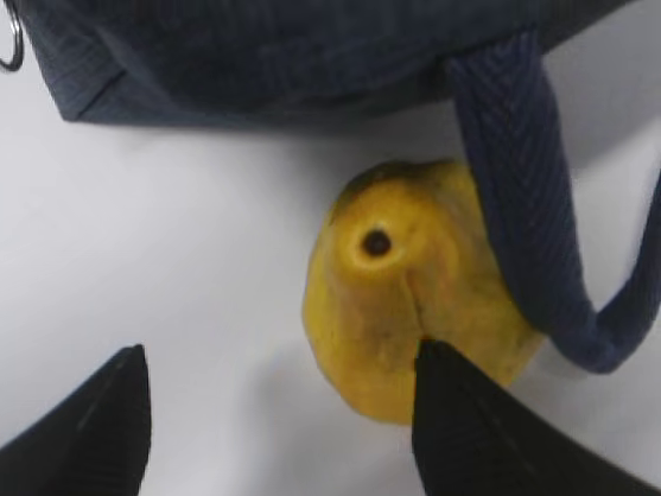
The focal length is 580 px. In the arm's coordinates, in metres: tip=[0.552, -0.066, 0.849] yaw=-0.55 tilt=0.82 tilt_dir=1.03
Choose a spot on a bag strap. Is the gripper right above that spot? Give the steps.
Bag strap: at (506, 107)
Where the gripper would land: (279, 430)
Offset right in the picture ≈ 0.040 m
Offset up in the picture ≈ 0.042 m
Picture right, in the arm's axes = (cos(yaw), sin(yaw)) = (cos(-0.55), sin(-0.55)) = (0.853, -0.523)
Picture up, in the arm's axes = (-sin(yaw), cos(yaw)) = (0.523, 0.853)
Move = offset right · picture right + offset up · picture up = 0.040 · (0.853, -0.523) + 0.042 · (0.523, 0.853) = (0.056, 0.015) m
New position = tip + move = (0.552, -0.066) + (0.056, 0.015) = (0.608, -0.051) m
Distance to move = √(0.056² + 0.015²) = 0.058 m
Lined up (within 0.02 m)? 0.058 ≥ 0.02, so no
